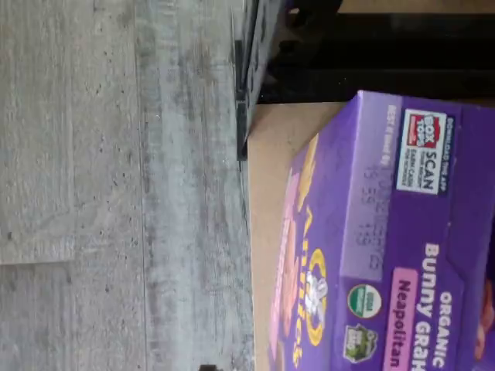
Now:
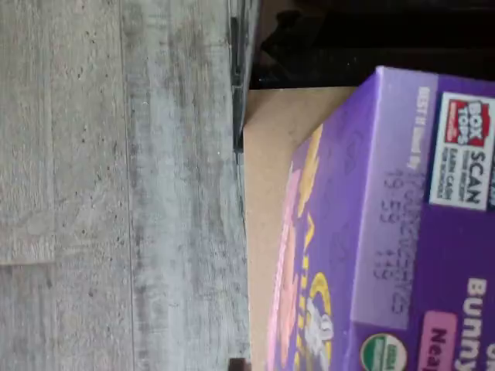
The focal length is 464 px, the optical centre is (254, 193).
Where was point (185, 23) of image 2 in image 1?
[193, 45]
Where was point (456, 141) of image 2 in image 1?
[415, 144]
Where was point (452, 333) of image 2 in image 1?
[414, 284]
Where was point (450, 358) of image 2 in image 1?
[413, 302]
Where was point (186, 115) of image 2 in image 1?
[194, 127]
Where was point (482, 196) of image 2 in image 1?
[434, 184]
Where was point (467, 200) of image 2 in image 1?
[424, 187]
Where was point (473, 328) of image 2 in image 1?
[430, 280]
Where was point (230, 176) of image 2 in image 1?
[234, 182]
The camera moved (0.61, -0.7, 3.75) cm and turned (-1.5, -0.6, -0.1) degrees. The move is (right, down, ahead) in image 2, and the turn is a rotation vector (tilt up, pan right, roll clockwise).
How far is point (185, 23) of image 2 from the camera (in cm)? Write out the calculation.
Match in image 1: (193, 45)
Lens distortion: small
Corrected for the turn = (193, 45) rotated by (1.5, 0.6, 0.1) degrees = (198, 32)
Parallax in x = 198 - 185 = 13 px
Pixels from centre = 198 - 254 = -56 px
Depth = (focal length * move right - pixels from centre * move ahead) / parallax = (464 * 0.61 - (-56) * 3.75) / 13 = (283.04 - (-210)) / 13 = 493.04 / 13 = 37.9 cm
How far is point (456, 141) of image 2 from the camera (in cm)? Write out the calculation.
Match in image 1: (415, 144)
Lens distortion: small
Corrected for the turn = (415, 144) rotated by (1.5, 0.6, 0.1) degrees = (421, 132)
Parallax in x = 421 - 456 = -35 px
Pixels from centre = 421 - 254 = 167 px
Depth = (focal length * move right - pixels from centre * move ahead) / parallax = (464 * 0.61 - 167 * 3.75) / (-35) = (283.04 - 626.25) / (-35) = -343.21 / (-35) = 9.8 cm
